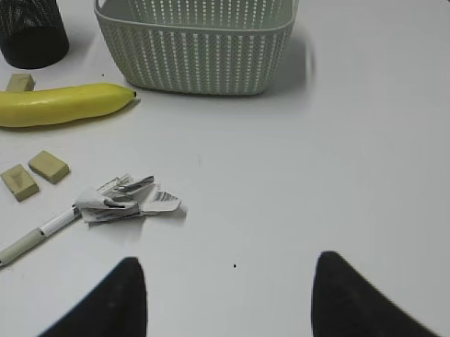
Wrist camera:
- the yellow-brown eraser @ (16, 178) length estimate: 3 cm
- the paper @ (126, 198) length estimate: 8 cm
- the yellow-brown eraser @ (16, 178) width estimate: 2 cm
